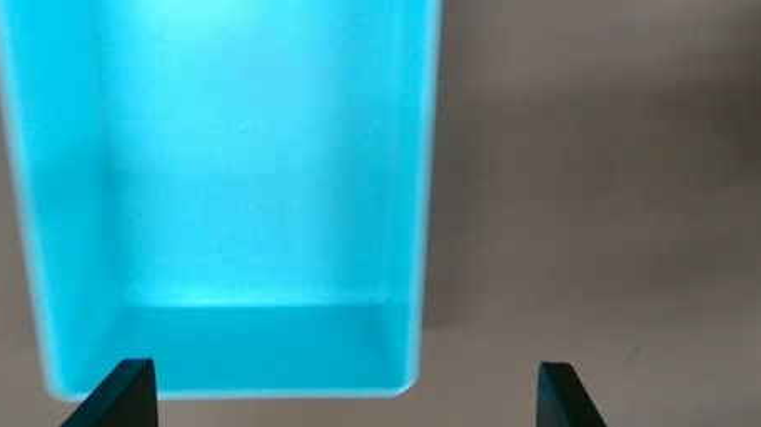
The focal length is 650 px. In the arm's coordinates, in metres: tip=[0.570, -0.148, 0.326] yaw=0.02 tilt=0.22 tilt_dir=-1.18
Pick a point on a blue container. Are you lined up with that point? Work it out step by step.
Blue container: at (217, 55)
Going straight down, the gripper lands at: (336, 110)
Error right in the picture ≈ -0.083 m
Error up in the picture ≈ 0.044 m
Picture right, in the arm's axes = (cos(yaw), sin(yaw)) = (cos(0.02), sin(0.02)) = (1.000, 0.020)
Picture up, in the arm's axes = (-sin(yaw), cos(yaw)) = (-0.020, 1.000)
Move = error right · picture right + error up · picture up = -0.083 · (1.000, 0.020) + 0.044 · (-0.020, 1.000) = (-0.084, 0.042) m
Target = tip + move = (0.570, -0.148) + (-0.084, 0.042) = (0.486, -0.106) m
Length of the move = √((-0.084)² + 0.042²) = 0.094 m
Lined up (within 0.02 m)? 0.094 ≥ 0.02, so no
